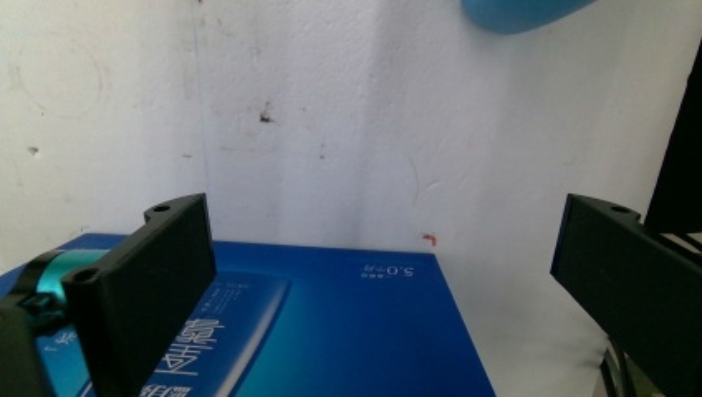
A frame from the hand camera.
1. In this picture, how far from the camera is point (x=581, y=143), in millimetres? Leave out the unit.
228
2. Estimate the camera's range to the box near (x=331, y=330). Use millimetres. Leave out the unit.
164
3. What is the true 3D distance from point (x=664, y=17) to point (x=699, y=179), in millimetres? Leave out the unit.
107
